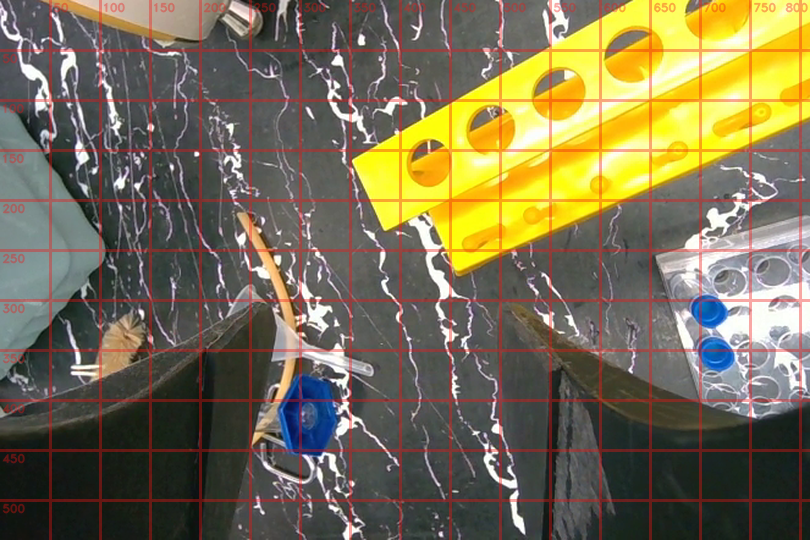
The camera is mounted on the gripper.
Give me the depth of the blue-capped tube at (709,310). approximately 22.1 cm
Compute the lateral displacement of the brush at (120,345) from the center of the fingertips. left: 22.3 cm
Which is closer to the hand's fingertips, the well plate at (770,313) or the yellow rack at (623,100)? the yellow rack
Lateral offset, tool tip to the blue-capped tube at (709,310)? right: 13.5 cm
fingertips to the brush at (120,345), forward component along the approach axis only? approximately 13.6 cm
